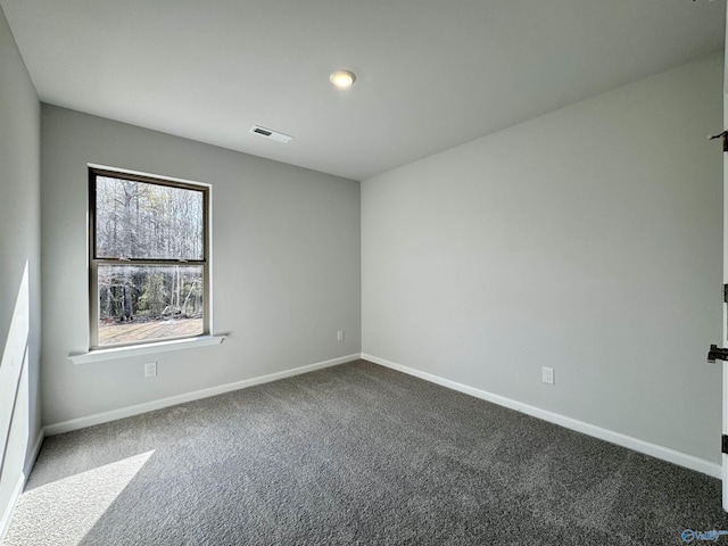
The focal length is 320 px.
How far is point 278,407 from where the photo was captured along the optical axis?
9.56 ft

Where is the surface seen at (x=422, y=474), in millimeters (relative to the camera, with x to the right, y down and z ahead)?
(355, 1224, 1948)

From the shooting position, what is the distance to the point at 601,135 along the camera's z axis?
2334 mm

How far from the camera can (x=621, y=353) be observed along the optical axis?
7.43ft

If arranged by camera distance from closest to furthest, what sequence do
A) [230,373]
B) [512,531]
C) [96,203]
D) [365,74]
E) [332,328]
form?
[512,531], [365,74], [96,203], [230,373], [332,328]

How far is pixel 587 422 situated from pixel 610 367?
464mm

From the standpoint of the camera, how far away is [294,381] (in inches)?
141

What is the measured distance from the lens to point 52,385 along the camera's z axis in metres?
2.44

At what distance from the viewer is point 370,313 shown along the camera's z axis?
171 inches

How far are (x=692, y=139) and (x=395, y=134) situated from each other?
2058 millimetres

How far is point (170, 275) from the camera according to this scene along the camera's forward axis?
3.06 meters

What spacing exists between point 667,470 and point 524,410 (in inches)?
36.6

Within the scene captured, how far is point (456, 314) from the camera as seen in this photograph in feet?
10.8

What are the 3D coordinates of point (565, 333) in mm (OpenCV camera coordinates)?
(1590, 479, 2531)

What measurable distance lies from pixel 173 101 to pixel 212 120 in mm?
325

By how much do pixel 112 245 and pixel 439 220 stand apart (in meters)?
3.07

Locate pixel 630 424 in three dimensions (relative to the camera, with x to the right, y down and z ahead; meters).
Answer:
(1.85, 1.05, 2.22)

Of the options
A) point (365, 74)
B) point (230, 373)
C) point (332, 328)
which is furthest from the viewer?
point (332, 328)

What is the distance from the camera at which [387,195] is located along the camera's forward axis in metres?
4.06

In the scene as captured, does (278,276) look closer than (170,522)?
No

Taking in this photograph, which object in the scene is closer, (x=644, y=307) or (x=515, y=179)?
(x=644, y=307)

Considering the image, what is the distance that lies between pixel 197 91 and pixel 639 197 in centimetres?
313

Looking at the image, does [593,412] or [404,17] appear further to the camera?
[593,412]
